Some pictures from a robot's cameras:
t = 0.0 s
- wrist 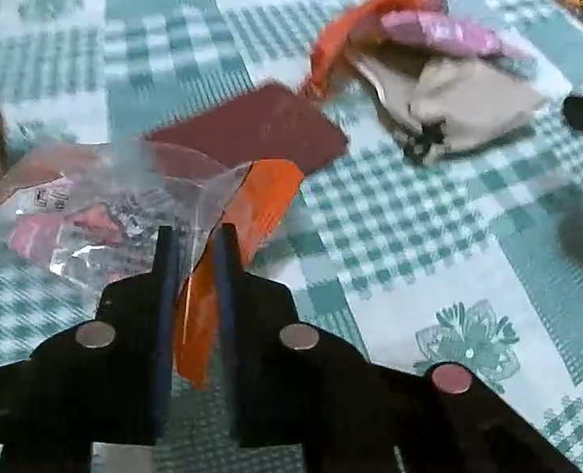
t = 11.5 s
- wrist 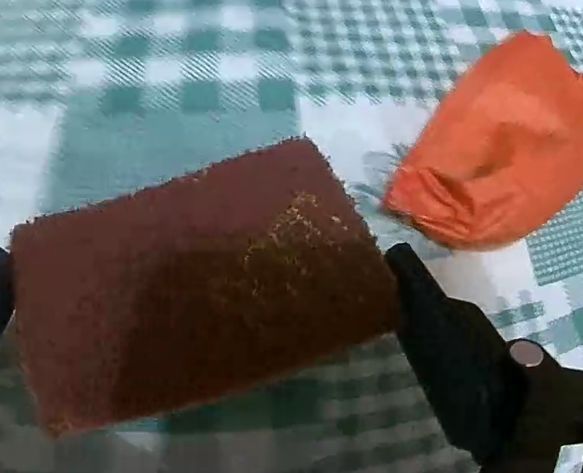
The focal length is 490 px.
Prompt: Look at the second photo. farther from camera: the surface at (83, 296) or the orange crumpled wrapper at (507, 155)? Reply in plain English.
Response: The orange crumpled wrapper at (507, 155), I'd say.

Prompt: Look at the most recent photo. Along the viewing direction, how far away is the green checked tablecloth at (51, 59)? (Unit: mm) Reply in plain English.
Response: The green checked tablecloth at (51, 59) sits about 154 mm away.

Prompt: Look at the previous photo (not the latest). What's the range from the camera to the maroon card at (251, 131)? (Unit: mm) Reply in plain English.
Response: The camera is 218 mm from the maroon card at (251, 131).

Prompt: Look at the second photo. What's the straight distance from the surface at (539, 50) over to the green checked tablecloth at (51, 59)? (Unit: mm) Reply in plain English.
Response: Estimated: 198 mm.

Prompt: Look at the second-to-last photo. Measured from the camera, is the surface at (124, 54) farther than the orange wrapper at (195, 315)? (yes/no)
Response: Yes.

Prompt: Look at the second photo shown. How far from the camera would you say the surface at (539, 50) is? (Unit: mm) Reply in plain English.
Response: Approximately 183 mm.

